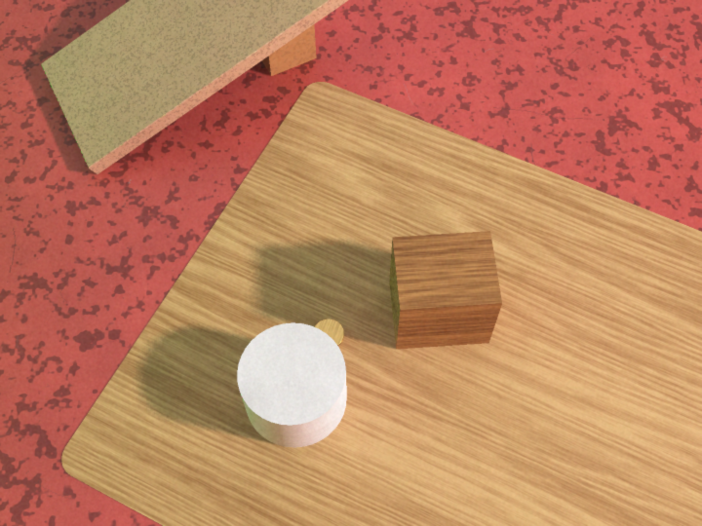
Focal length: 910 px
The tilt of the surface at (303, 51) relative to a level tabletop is 90 degrees.
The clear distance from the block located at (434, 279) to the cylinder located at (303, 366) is 35 millimeters.
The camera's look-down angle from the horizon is 62 degrees.
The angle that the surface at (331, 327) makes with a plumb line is 90 degrees.
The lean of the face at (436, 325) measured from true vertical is 0 degrees.
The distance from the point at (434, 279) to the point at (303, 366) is 82 millimeters.
